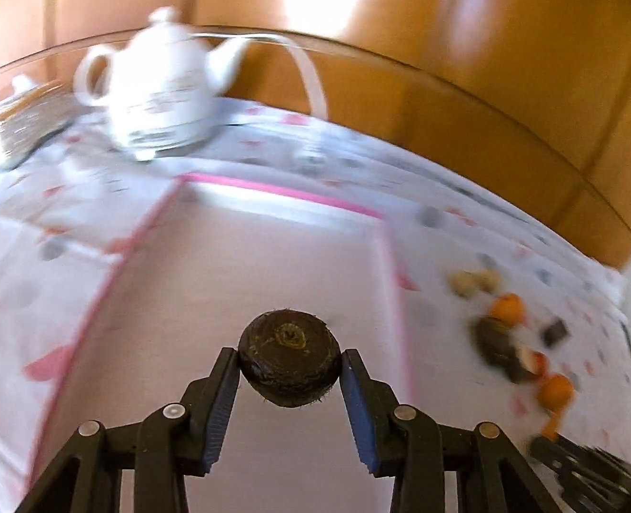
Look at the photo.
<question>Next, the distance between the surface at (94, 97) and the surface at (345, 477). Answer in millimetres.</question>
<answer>About 482 mm, straight-line.</answer>
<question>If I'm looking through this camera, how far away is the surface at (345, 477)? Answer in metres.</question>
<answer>Roughly 0.126 m.</answer>
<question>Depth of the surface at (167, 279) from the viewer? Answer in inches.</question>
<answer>7.4 in from the camera.</answer>
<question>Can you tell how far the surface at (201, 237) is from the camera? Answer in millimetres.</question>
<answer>About 225 mm from the camera.</answer>
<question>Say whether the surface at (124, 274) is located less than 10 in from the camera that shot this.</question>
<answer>Yes</answer>
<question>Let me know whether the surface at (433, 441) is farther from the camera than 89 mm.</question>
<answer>No</answer>
